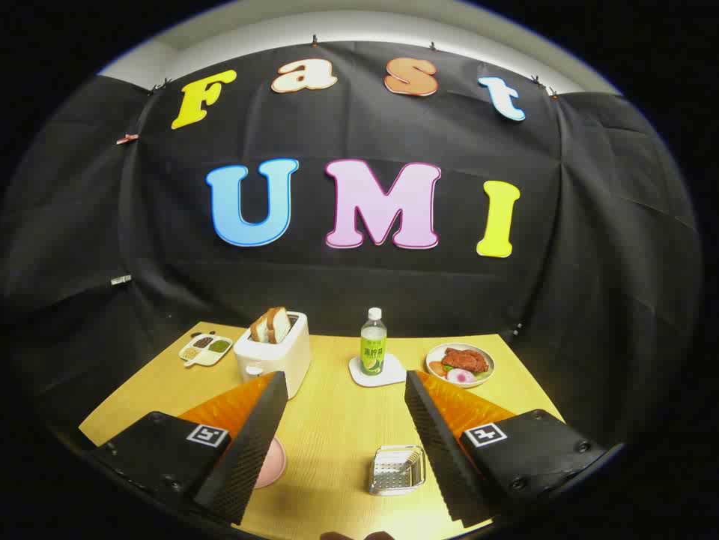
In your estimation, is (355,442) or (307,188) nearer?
(355,442)

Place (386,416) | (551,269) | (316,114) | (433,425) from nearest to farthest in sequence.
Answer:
(433,425)
(386,416)
(316,114)
(551,269)

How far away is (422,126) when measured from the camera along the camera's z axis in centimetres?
69.1

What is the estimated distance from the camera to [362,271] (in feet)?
2.73

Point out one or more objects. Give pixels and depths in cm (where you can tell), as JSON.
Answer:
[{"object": "cream toaster", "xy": [274, 354], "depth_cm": 44.3}, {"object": "square silver wire cutlery holder", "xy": [396, 470]}, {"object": "pale pink plate", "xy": [272, 461]}, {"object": "green-labelled clear bottle", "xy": [373, 343]}]

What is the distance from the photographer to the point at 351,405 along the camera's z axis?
0.47 metres

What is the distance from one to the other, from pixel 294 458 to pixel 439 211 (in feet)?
2.85

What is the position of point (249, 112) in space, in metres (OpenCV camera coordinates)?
(-0.404, -0.691, 0.670)

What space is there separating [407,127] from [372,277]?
0.61 metres

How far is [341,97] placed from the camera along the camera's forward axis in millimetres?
661

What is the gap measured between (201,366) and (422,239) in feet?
2.77

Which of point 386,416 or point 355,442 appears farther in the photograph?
point 386,416

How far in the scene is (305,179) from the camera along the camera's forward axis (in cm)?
75.2

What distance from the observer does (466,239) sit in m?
0.80

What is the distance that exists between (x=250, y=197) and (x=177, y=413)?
2.604ft

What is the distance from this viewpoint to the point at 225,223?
0.79 m

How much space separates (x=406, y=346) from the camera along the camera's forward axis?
0.73 metres

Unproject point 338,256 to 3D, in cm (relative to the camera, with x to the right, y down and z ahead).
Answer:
(-6.9, -5.4, 81.9)
